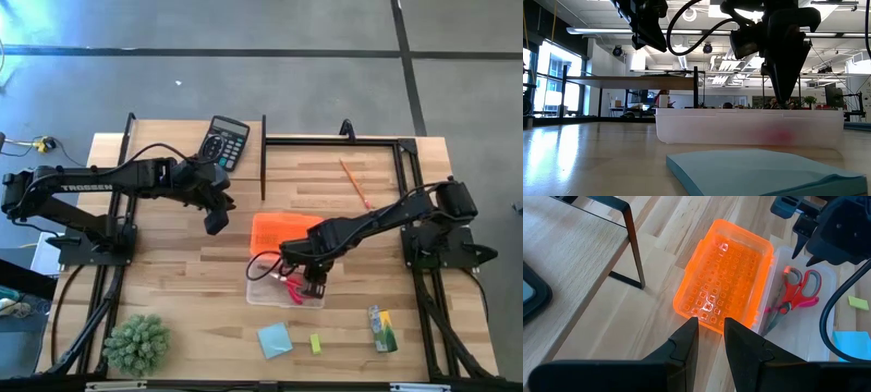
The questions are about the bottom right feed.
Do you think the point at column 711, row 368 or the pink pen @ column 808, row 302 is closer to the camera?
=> That would be the point at column 711, row 368.
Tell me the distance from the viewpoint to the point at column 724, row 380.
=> It's 28.3 cm away.
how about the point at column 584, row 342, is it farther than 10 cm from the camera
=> Yes
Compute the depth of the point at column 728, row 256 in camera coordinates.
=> Around 36.8 cm.
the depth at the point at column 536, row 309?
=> The camera is 12.8 cm from the point at column 536, row 309.
